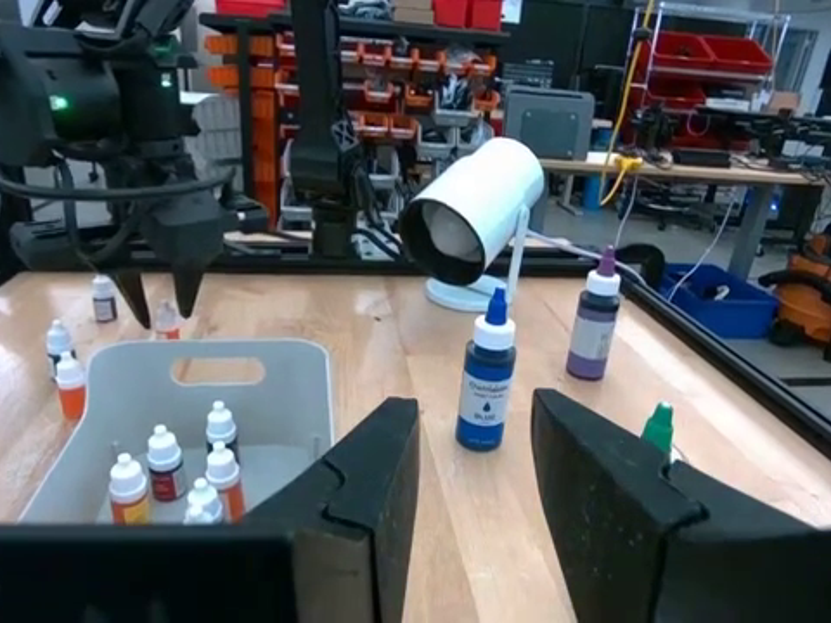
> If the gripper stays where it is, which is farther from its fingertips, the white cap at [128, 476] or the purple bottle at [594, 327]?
The purple bottle
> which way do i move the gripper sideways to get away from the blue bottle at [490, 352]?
Left
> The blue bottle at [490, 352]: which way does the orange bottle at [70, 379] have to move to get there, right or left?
Right
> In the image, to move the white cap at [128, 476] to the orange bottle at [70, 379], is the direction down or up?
Up
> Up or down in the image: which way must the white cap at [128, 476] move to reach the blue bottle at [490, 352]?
Up
